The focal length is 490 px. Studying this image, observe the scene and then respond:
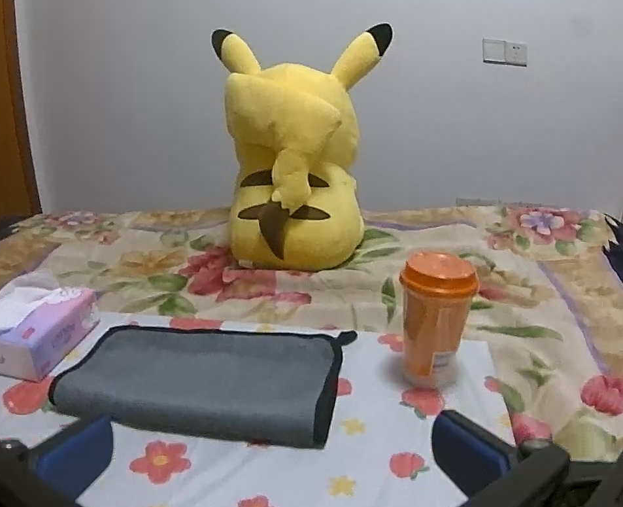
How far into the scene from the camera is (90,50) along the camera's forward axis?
1743 mm

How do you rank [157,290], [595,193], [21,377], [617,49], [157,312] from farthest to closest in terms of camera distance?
[595,193] → [617,49] → [157,290] → [157,312] → [21,377]

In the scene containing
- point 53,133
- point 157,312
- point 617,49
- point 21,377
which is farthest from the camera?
point 53,133

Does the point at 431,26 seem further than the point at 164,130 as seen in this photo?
No

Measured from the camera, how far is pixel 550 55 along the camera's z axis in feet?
5.126

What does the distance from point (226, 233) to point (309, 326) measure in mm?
412

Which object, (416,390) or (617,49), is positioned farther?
(617,49)

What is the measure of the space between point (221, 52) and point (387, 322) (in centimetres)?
63.0

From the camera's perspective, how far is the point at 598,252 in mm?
889

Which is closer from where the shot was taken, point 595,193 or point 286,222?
point 286,222

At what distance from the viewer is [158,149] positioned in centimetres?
188.2

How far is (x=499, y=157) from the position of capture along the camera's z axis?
173.9cm

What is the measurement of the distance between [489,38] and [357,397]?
157.0 cm

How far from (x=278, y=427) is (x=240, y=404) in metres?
0.052

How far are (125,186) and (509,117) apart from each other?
1577mm

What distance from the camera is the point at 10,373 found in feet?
1.675

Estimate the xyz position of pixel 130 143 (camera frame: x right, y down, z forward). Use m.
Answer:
(-0.742, -0.470, 1.883)

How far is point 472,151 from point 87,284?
4.750 feet

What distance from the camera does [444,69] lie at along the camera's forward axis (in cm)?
165.1

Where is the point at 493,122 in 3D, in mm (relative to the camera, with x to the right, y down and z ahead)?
(688, -501, 1695)

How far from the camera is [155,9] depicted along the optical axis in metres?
1.664

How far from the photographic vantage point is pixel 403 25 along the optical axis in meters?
1.612

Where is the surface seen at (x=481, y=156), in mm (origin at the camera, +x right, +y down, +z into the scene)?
(649, -379, 1750)
